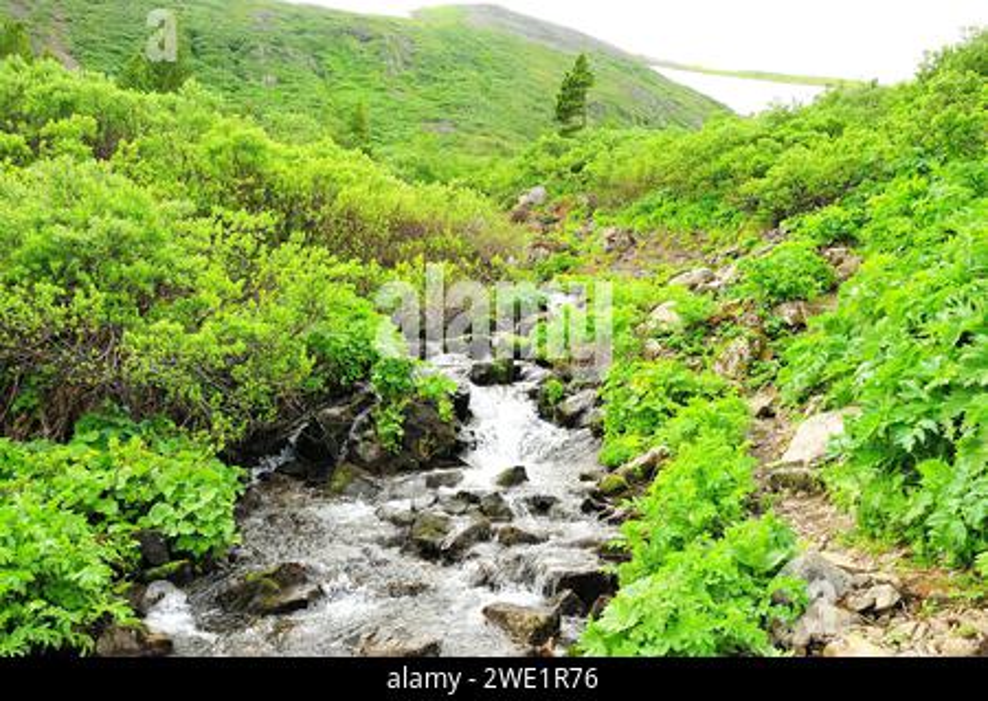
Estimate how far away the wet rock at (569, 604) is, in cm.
911.7
